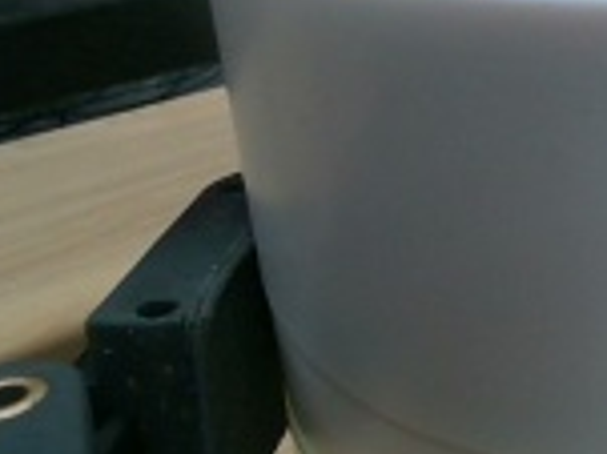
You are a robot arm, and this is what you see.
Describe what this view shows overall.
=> A large, smooth grey object with a curved side fills the right of this blurry close-up. A dark gripper finger with a small hole in it sits against the object's lower left side. Behind them is a light wooden surface, with something dark beyond it at the top left.
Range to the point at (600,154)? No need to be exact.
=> 0.04m
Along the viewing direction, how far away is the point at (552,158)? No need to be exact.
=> 0.05m
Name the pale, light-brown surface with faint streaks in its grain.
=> a wooden tabletop
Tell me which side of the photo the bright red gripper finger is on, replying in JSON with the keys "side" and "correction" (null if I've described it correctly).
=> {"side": "left", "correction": "The gripper finger is black or very dark, not bright red."}
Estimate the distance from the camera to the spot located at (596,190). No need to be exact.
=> 0.05m
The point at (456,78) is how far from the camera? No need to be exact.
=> 0.05m
